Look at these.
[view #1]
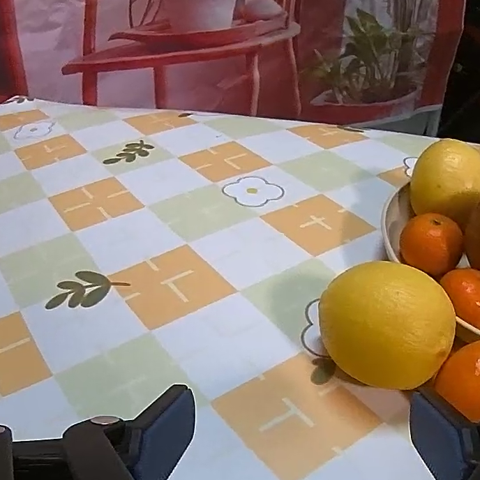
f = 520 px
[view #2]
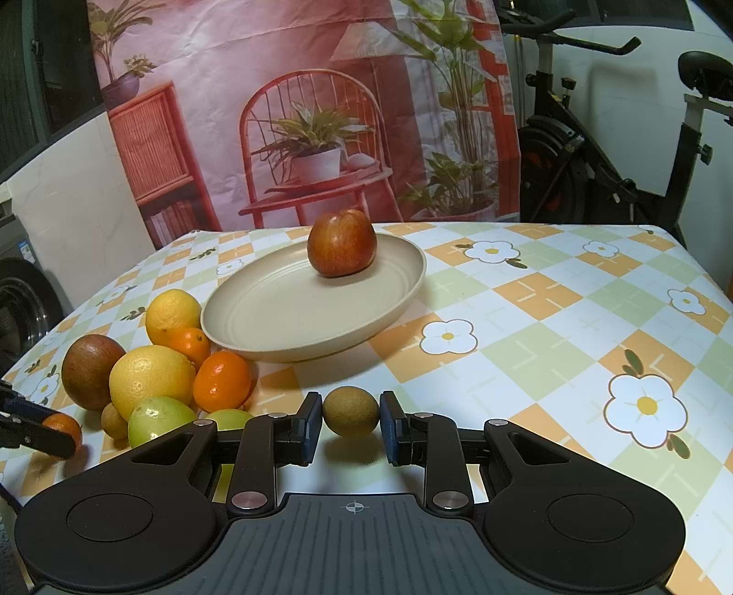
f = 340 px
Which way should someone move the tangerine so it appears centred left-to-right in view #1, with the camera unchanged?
left

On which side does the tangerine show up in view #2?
left

